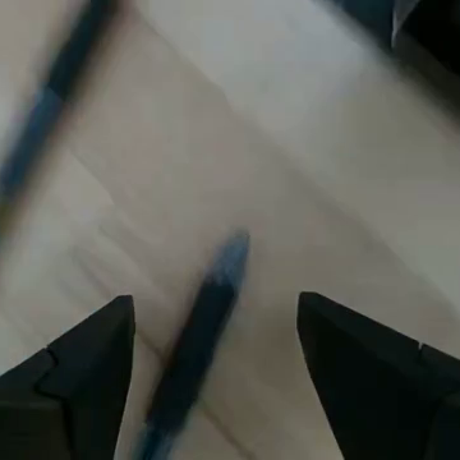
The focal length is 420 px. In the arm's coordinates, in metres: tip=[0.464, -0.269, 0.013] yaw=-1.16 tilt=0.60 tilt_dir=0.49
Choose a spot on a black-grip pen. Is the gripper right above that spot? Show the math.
Black-grip pen: pixel (198, 335)
Spot straight below the gripper: (213, 306)
Error right in the image ≈ -0.005 m
Error up in the image ≈ -0.008 m
Image right, in the arm's axes = (cos(yaw), sin(yaw)) = (cos(-1.16), sin(-1.16)) = (0.399, -0.917)
Image up, in the arm's axes = (-sin(yaw), cos(yaw)) = (0.917, 0.399)
Move = error right * image right + error up * image up = -0.005 * (0.399, -0.917) + (-0.008) * (0.917, 0.399) = (-0.009, 0.001) m
Target = tip + move = (0.464, -0.269) + (-0.009, 0.001) = (0.455, -0.268) m
Distance to move = sqrt((-0.009)^2 + 0.001^2) = 0.009 m
Lined up (within 0.02 m)? 0.009 < 0.02, so yes
